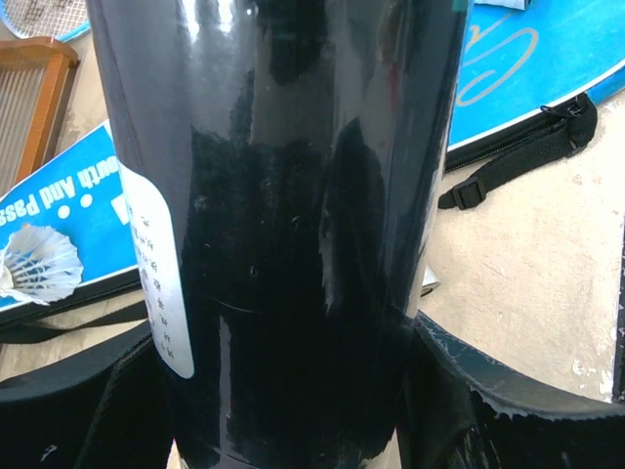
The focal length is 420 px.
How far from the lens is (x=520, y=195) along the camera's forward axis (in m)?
0.272

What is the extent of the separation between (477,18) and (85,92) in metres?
0.400

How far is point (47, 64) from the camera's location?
46.7 cm

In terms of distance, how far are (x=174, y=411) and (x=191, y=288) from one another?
41mm

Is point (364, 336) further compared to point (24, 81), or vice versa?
point (24, 81)

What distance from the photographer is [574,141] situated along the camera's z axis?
0.856 feet

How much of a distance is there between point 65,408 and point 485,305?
248 mm

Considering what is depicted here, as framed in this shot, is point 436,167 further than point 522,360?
No

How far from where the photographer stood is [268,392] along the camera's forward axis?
0.263 feet

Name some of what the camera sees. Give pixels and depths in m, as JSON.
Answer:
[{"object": "white label", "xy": [160, 283], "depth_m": 0.078}, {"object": "black tube", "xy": [292, 195], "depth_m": 0.064}]

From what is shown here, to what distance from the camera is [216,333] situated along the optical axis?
76 millimetres

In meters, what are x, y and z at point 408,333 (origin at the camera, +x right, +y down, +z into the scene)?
(0.022, 0.023, 0.095)

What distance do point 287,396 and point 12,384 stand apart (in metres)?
0.051

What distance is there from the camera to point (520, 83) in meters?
0.273

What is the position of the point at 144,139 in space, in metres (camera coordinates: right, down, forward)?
(-0.026, -0.015, 0.066)

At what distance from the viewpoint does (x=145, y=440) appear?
105 mm

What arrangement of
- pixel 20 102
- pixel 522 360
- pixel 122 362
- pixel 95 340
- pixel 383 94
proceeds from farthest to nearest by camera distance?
pixel 20 102, pixel 95 340, pixel 522 360, pixel 122 362, pixel 383 94

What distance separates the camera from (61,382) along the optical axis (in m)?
0.078
